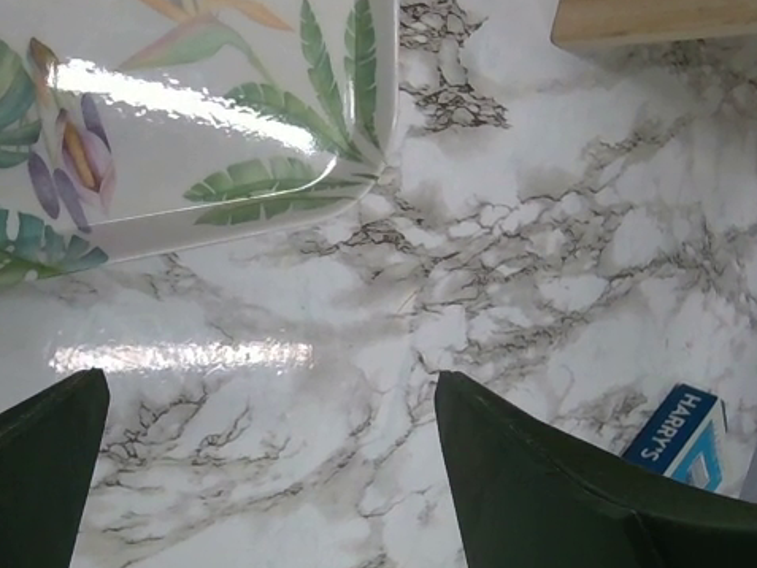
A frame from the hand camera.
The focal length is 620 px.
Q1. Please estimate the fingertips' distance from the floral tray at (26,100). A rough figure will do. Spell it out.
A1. Thirteen centimetres.

